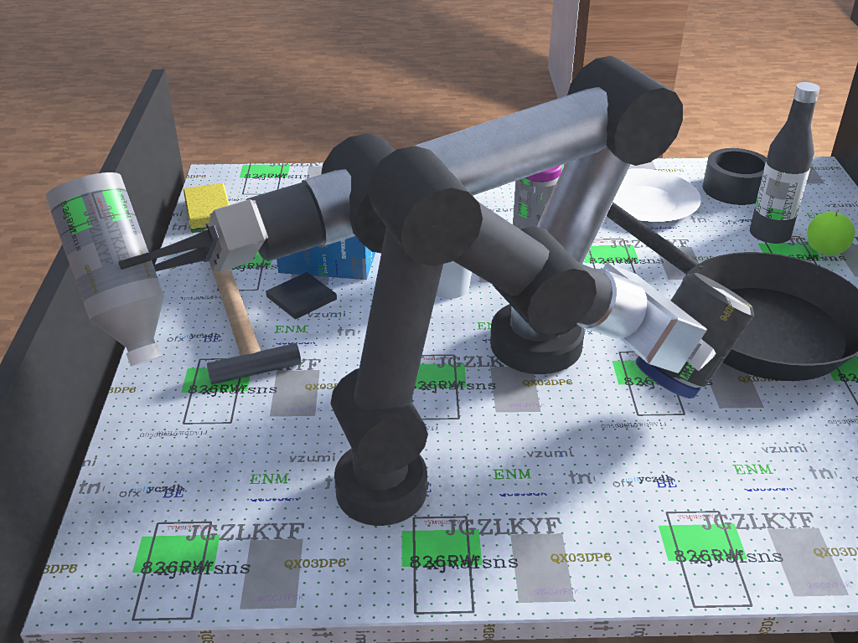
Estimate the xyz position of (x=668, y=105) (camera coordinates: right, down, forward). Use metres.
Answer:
(0.253, -0.229, 1.001)

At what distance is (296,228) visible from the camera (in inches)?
35.58

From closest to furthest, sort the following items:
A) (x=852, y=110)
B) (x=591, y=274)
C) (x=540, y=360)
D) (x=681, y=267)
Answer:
(x=591, y=274), (x=540, y=360), (x=681, y=267), (x=852, y=110)

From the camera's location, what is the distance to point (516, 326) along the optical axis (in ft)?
3.787

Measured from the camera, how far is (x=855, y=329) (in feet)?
3.911

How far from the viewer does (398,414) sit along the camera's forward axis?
88.8 centimetres

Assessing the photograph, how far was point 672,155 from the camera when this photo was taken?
3.052 m

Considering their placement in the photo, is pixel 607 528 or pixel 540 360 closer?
pixel 607 528

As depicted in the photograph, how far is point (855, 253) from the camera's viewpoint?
1366 millimetres

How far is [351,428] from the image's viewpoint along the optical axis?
903 mm

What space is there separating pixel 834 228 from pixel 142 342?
959 millimetres

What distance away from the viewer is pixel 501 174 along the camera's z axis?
974mm

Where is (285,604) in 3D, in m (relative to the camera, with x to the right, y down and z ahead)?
(-0.135, 0.267, 0.891)

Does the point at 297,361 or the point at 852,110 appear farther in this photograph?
the point at 852,110

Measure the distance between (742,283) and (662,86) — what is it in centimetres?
40.2

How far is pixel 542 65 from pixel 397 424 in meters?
2.983

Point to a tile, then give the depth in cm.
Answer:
(301, 295), 126.8 cm

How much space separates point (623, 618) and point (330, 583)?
0.279 meters
